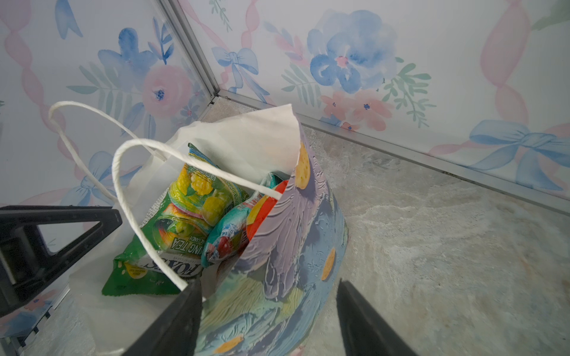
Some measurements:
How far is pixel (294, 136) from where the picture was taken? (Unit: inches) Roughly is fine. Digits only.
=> 7
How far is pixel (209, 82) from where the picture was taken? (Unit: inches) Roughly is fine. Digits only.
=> 24
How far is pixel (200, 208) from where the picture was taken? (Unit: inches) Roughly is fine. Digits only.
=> 9
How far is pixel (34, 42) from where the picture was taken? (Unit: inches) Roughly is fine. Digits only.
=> 12
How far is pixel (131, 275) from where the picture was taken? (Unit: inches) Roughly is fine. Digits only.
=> 8
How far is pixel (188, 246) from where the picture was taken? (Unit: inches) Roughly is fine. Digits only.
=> 9
